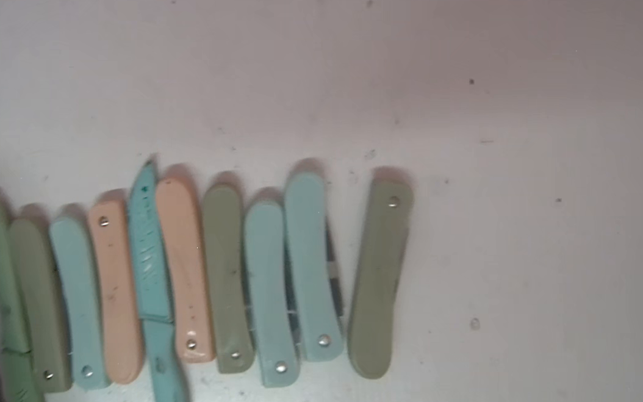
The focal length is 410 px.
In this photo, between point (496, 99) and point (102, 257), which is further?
point (496, 99)

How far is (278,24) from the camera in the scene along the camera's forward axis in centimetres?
23.3

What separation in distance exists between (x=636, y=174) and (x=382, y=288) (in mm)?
139

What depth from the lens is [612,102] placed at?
24.5 centimetres

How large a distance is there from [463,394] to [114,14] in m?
0.281

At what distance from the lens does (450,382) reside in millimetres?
241

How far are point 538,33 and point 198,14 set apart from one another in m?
0.182

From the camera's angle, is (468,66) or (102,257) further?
(468,66)

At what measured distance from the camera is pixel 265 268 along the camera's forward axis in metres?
0.224

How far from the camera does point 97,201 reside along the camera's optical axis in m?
0.223

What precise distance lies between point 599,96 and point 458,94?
6.9cm

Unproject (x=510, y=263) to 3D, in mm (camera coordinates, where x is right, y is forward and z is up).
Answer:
(96, 242, -31)

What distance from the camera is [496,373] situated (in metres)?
0.243

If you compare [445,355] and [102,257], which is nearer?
[102,257]

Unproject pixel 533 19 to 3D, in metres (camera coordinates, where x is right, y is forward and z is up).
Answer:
(0.106, 0.243, 0.088)

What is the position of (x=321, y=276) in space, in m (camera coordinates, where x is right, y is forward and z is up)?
(-0.002, 0.228, -0.038)

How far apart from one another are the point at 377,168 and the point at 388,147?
1.1cm

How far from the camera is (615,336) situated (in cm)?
24.7

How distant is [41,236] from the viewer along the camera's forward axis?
0.210m

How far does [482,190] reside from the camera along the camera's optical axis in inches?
9.46

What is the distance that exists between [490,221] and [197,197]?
0.159 meters
